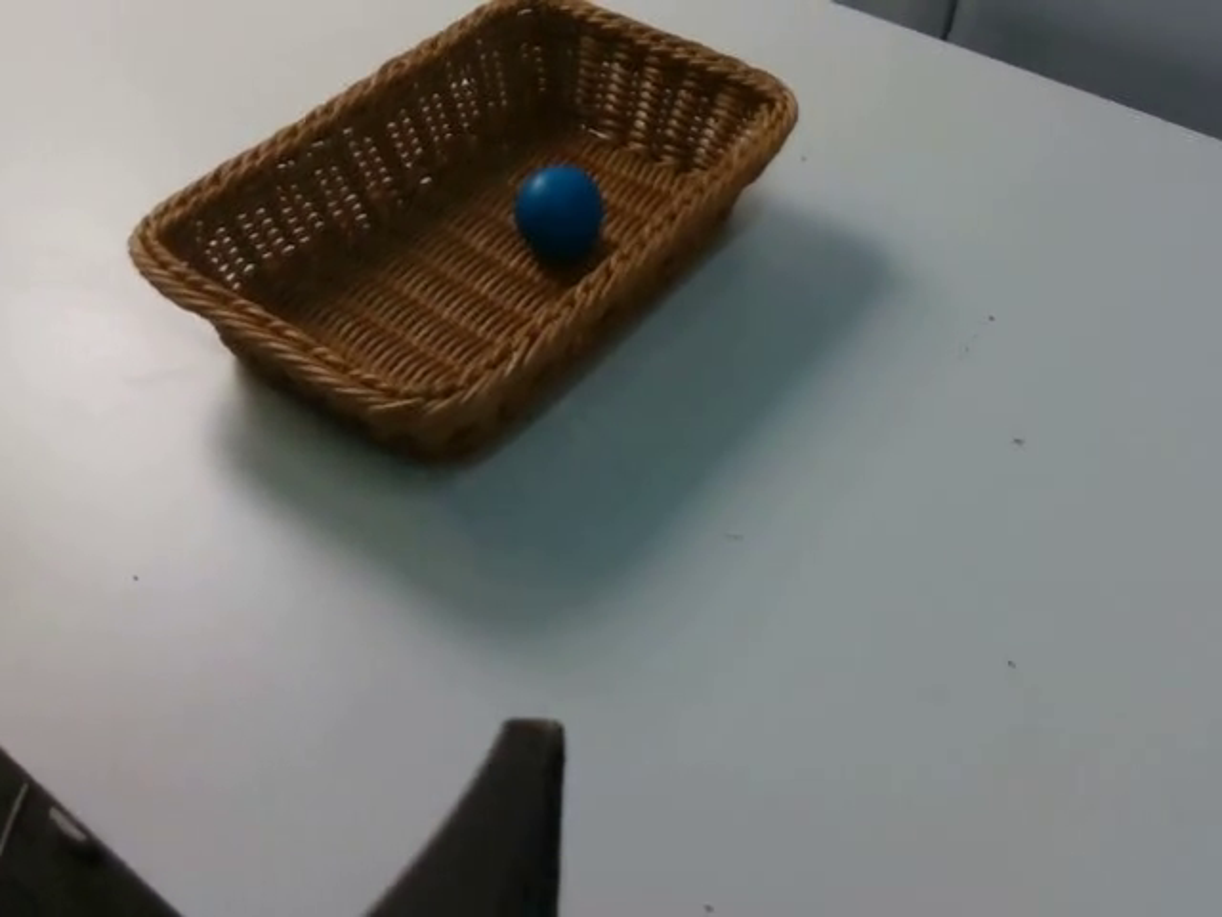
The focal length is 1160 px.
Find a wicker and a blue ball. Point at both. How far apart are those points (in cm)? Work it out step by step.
Wicker: at (350, 253), depth ~ 59.6 cm
Blue ball: at (558, 211), depth ~ 56.4 cm
Gap in the image plane ~ 10.8 cm
Depth gap = 59.6 - 56.4 = 3.2 cm
Total distance = sqrt(gap in the image plane**2 + depth gap**2) = sqrt(10.8**2 + 3.2**2) = 11.3 cm
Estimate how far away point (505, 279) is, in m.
0.583
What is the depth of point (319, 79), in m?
0.720
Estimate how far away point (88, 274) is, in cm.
59.5
